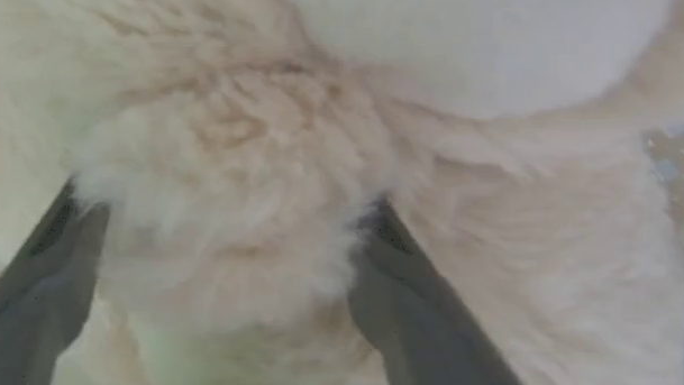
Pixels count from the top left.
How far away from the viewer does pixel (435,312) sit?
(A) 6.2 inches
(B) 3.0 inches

(B) 3.0 inches

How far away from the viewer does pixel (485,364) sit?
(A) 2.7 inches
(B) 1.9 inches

(A) 2.7 inches

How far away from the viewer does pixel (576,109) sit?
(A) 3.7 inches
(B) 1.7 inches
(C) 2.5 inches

(A) 3.7 inches

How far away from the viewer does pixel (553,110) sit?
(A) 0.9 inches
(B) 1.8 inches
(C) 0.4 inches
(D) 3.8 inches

(D) 3.8 inches

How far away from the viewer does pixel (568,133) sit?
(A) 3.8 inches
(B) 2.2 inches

(A) 3.8 inches

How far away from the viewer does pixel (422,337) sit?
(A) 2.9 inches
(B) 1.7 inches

(A) 2.9 inches

